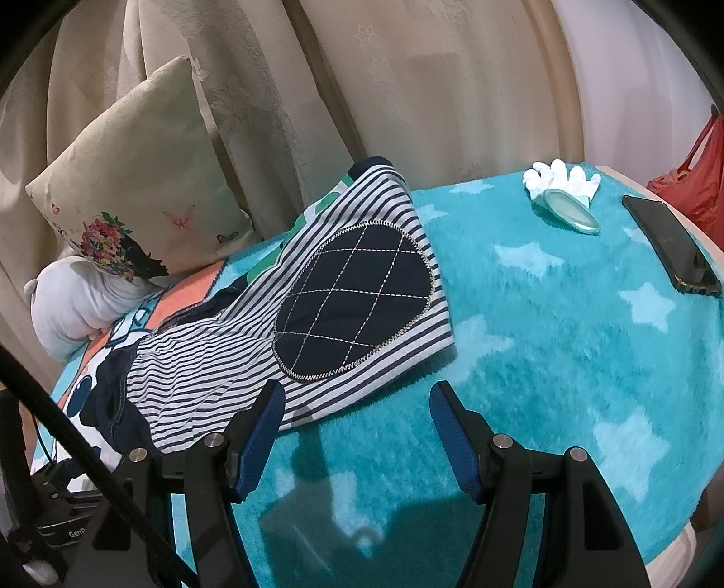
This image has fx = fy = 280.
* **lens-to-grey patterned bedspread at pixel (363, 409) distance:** Can't see any grey patterned bedspread.
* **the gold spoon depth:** Gold spoon not visible.
